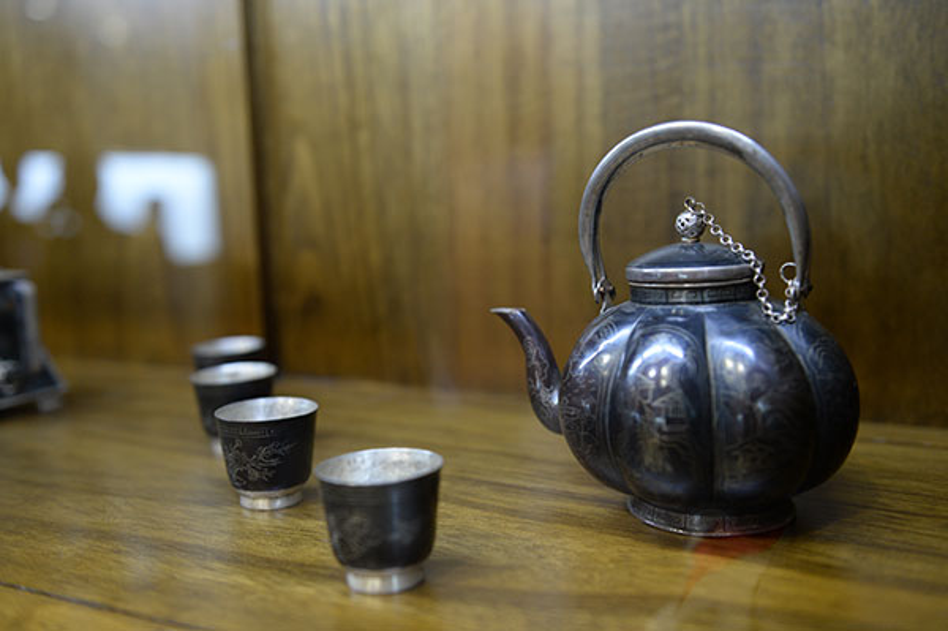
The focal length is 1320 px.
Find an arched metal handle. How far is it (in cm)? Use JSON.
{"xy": [689, 139], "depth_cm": 59.4}
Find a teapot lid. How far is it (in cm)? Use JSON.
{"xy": [689, 266], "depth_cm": 58.3}
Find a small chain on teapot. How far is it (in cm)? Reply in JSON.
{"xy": [746, 256], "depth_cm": 59.6}
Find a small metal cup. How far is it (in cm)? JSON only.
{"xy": [381, 514], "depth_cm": 53.7}
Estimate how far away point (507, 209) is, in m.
0.868
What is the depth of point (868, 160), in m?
0.735
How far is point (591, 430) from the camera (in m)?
0.587
